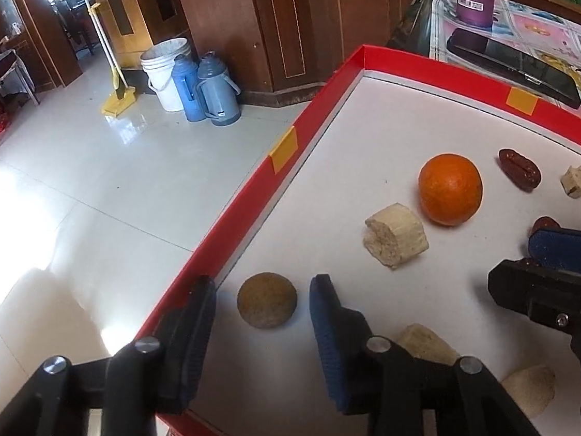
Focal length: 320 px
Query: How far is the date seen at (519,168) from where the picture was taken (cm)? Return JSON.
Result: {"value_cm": 13.9}
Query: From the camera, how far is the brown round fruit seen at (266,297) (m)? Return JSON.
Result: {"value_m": 0.116}
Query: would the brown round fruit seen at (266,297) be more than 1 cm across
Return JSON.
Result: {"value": true}
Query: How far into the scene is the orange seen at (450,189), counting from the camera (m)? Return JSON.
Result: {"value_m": 0.119}
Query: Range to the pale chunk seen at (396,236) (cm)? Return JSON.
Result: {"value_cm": 11.6}
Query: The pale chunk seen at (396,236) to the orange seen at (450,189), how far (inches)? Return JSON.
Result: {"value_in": 1.4}
